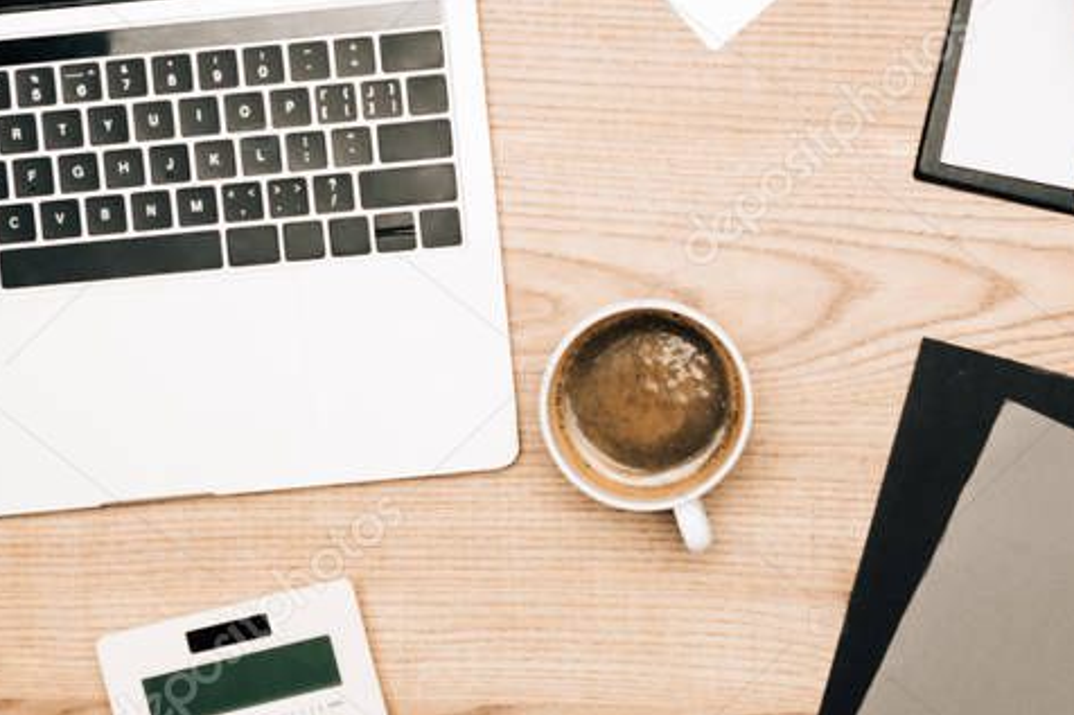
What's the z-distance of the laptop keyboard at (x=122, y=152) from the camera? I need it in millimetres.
750 millimetres
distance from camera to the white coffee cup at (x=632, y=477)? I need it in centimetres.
74.3 centimetres
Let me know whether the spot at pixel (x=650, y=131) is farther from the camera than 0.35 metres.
Yes
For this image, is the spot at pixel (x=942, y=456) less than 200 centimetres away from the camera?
Yes
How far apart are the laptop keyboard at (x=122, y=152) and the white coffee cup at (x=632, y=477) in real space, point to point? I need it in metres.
0.251 metres
